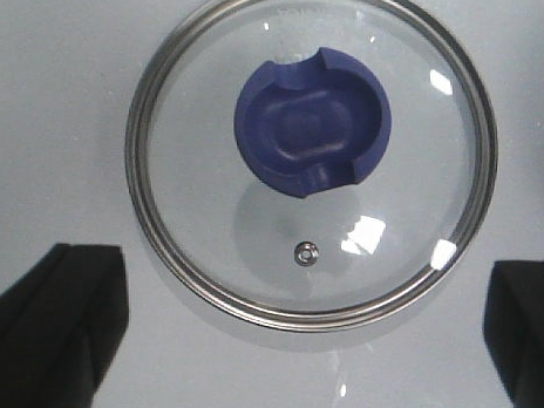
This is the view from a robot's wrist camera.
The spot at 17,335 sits 83 millimetres from the camera.
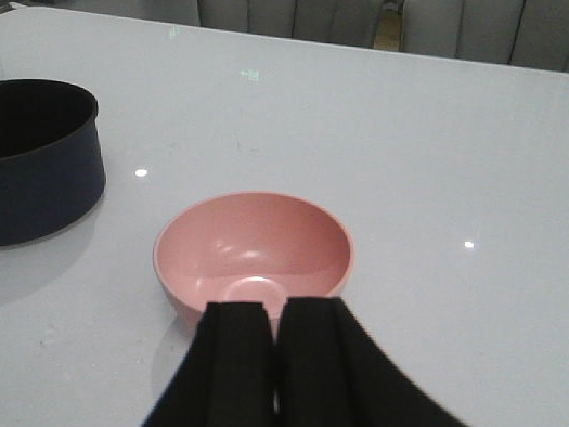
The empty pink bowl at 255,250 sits 422 millimetres from the camera.
